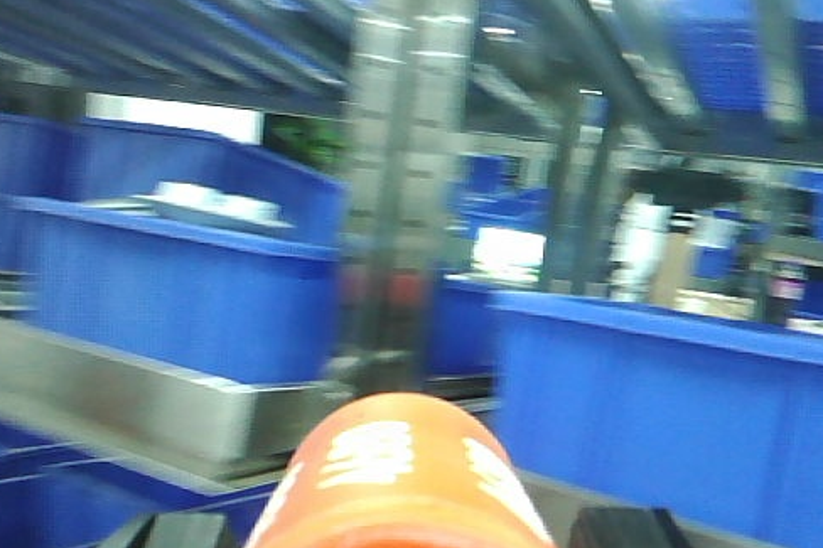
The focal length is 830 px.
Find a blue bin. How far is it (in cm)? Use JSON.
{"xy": [798, 440], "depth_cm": 59.8}
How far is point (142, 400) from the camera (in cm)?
85.7
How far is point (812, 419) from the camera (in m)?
0.59
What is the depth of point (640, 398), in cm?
65.8
